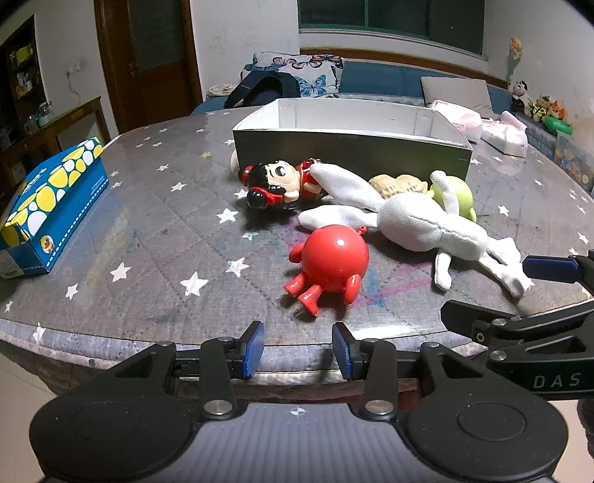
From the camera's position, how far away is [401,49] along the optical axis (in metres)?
1.648

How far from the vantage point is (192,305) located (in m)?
0.195

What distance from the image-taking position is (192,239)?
0.250m

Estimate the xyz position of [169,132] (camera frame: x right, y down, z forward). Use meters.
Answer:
(-0.299, -0.298, 0.538)

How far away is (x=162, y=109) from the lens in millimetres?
1894

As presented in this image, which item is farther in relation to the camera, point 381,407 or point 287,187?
point 287,187

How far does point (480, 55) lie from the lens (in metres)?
1.695

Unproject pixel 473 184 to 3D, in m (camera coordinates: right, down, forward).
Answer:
(0.235, -0.105, 0.313)

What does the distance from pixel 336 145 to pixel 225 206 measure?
0.132 meters

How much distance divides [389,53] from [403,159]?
2172 mm

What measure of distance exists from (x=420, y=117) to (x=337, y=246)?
0.341 m

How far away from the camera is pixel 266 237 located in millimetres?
246

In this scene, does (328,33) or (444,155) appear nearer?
(444,155)

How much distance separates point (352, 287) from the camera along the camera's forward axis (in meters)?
0.172

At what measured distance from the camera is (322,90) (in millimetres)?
1488

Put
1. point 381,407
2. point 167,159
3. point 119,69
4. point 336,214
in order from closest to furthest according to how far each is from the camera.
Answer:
point 381,407
point 336,214
point 167,159
point 119,69

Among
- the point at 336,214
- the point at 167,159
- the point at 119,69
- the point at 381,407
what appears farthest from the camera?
the point at 119,69

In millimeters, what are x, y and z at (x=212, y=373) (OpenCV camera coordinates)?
(-26, 34, 77)

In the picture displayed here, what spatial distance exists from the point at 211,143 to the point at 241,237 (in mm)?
282

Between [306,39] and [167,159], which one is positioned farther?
[306,39]

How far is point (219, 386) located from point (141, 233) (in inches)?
9.92

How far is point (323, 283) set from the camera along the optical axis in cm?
18.0

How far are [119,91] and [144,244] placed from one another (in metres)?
2.363
